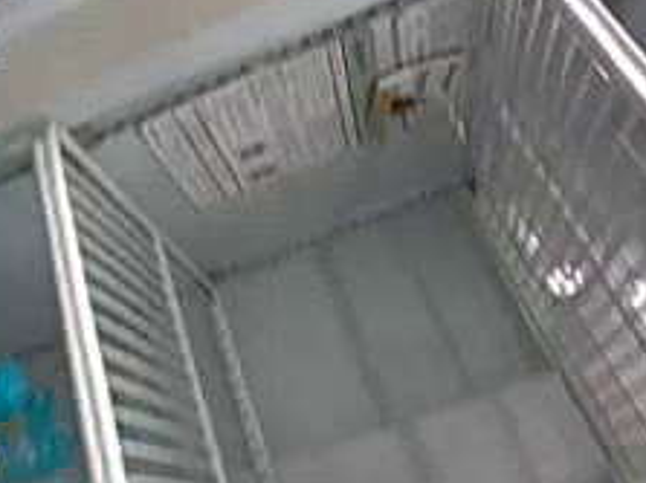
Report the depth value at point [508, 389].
Roughly 58.1 centimetres from the viewpoint.
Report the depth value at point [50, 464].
Roughly 44.7 centimetres from the viewpoint.
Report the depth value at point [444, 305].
Roughly 62.7 centimetres from the viewpoint.
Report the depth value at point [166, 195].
Roughly 47.7 centimetres from the viewpoint.
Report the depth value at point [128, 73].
Roughly 35.4 centimetres from the viewpoint.
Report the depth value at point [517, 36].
Roughly 40.8 centimetres from the viewpoint.
